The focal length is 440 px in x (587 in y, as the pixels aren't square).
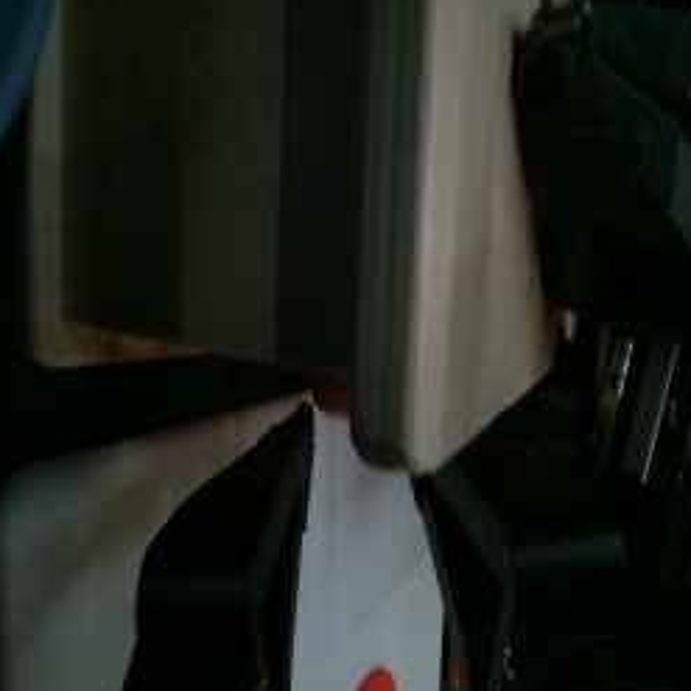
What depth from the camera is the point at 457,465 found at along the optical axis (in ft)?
0.31

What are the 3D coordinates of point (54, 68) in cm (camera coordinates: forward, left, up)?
(8.9, 6.0, 4.2)

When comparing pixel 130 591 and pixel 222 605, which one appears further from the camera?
pixel 130 591

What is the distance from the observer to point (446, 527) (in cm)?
11.5

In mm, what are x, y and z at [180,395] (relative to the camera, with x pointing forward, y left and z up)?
(130, 49, -11)

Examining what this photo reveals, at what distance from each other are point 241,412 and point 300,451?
0.04 meters

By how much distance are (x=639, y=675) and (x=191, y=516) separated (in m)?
0.08

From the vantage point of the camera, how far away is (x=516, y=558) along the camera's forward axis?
0.07 metres

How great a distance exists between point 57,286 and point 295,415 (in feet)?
0.21

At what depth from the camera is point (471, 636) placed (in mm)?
101

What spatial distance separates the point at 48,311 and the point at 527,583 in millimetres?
102

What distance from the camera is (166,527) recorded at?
7.9 cm

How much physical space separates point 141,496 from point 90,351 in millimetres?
36

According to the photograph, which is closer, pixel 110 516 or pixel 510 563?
pixel 510 563

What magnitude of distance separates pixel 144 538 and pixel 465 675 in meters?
0.09

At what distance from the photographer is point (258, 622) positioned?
2.81 inches

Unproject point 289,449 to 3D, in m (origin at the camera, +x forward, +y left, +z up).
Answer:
(0.107, 0.014, -0.019)

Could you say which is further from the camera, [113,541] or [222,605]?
[113,541]

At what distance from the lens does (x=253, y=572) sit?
0.07 m

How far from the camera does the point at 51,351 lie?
0.09 m

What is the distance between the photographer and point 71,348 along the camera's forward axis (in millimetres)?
96
